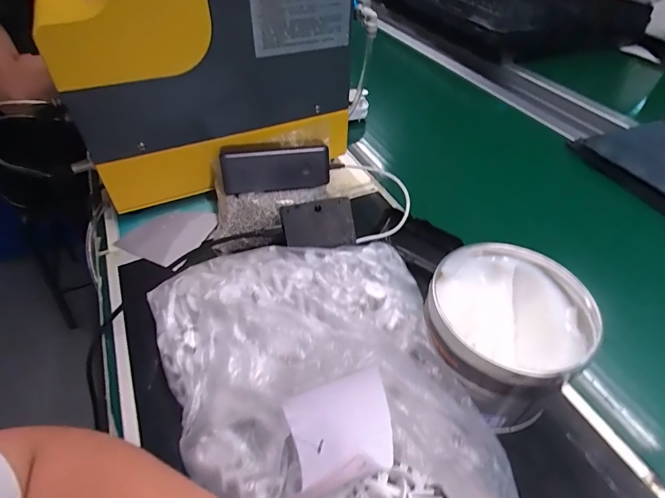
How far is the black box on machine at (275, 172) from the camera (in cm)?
46.5
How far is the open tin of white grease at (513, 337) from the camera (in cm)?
34.1
